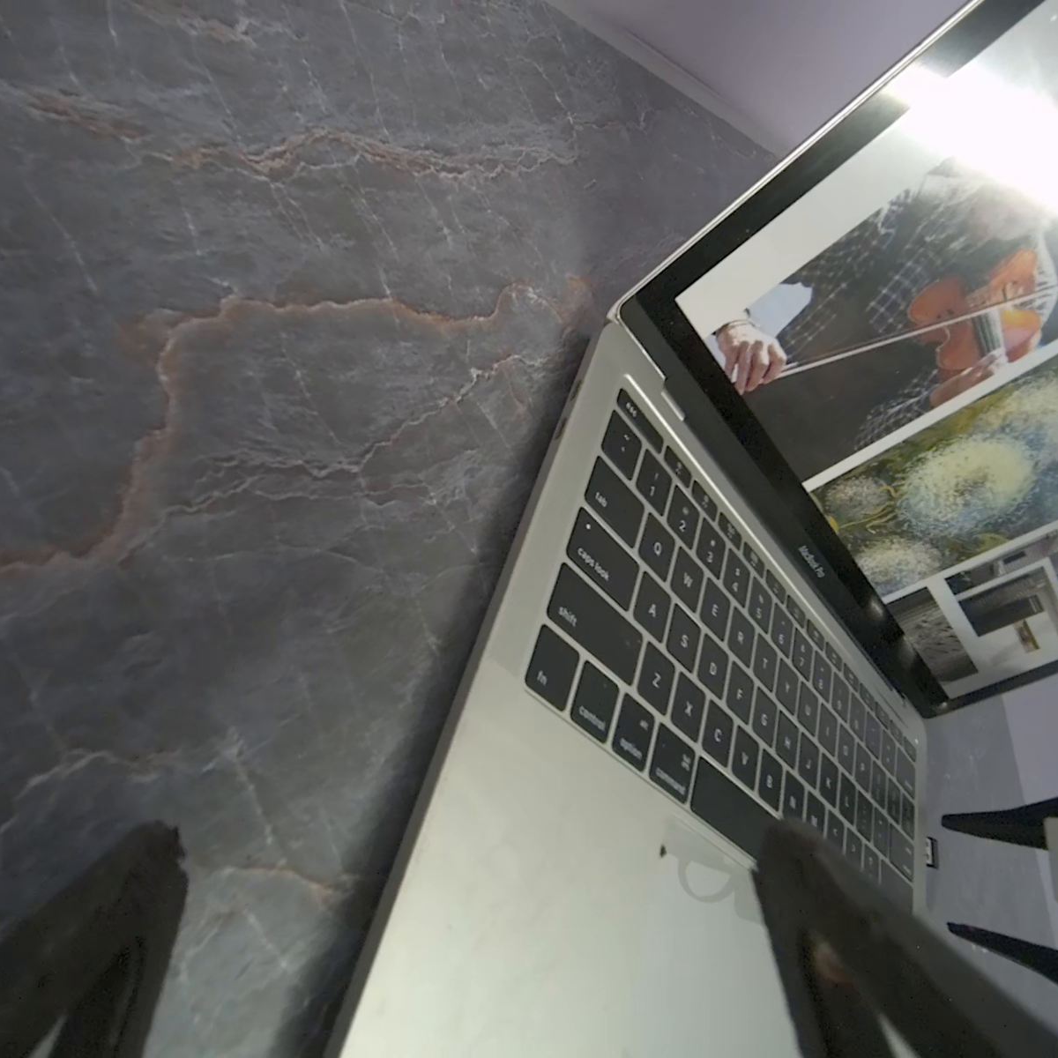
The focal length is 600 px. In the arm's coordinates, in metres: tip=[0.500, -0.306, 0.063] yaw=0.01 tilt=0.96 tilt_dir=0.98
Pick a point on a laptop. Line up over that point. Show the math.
Laptop: pixel (699, 685)
Going straight down, the gripper lands at: (338, 820)
Error right in the picture ≈ 0.132 m
Error up in the picture ≈ 0.027 m
Picture right, in the arm's axes = (cos(yaw), sin(yaw)) = (cos(0.01), sin(0.01)) = (1.000, 0.010)
Picture up, in the arm's axes = (-sin(yaw), cos(yaw)) = (-0.010, 1.000)
Move = error right × picture right + error up × picture up = 0.132 × (1.000, 0.010) + 0.027 × (-0.010, 1.000) = (0.132, 0.028) m
New position = tip + move = (0.500, -0.306) + (0.132, 0.028) = (0.632, -0.278) m
Distance to move = √(0.132² + 0.028²) = 0.135 m
Lined up to begin with (within 0.02 m)? 0.135 ≥ 0.02, so no
